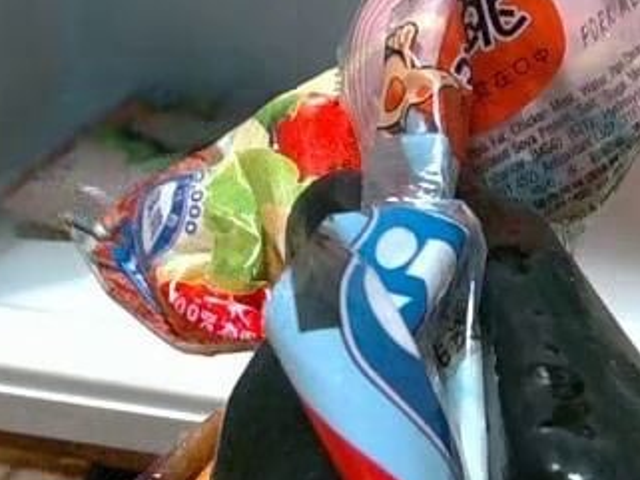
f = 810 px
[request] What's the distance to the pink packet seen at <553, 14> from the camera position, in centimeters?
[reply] The camera is 9.6 centimeters from the pink packet seen at <553, 14>.
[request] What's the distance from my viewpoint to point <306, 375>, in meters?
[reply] Somewhere near 0.062 meters.
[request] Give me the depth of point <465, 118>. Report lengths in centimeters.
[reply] I'd say 8.9 centimeters.
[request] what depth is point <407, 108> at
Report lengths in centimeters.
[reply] 8.7 centimeters from the camera.
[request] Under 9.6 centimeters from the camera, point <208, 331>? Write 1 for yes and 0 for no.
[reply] 0
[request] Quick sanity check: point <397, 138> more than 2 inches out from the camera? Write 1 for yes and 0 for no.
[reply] 1
